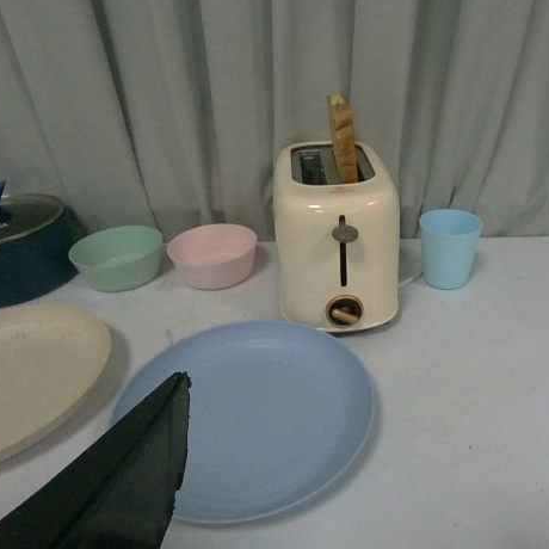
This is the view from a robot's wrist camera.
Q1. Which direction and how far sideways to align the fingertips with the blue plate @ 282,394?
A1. Left by 5.1 cm

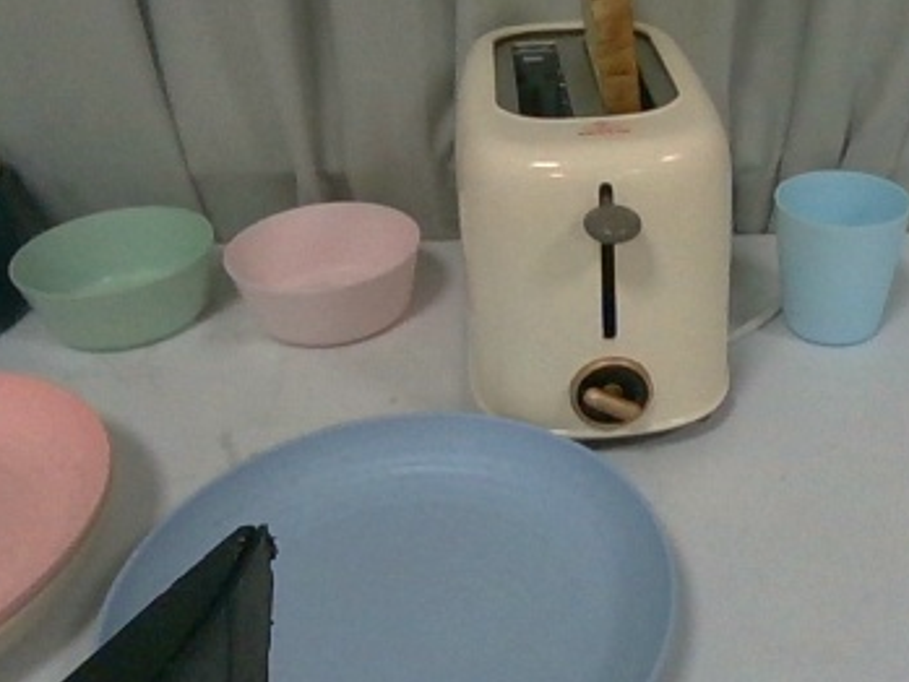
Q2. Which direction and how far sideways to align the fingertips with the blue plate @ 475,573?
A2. Left by 5.1 cm

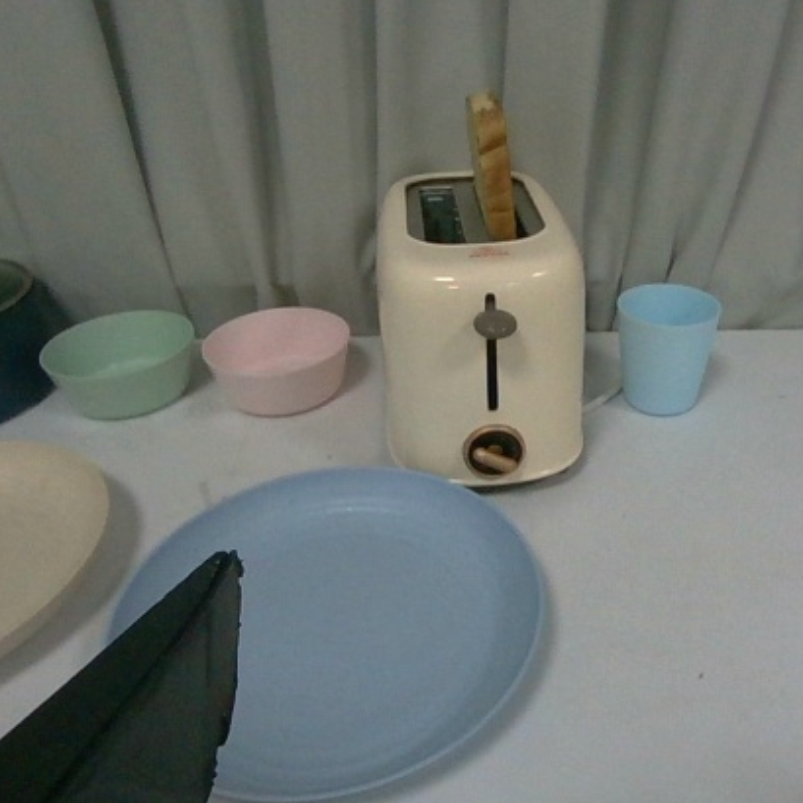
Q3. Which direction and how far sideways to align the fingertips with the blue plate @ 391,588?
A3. Left by 5.1 cm

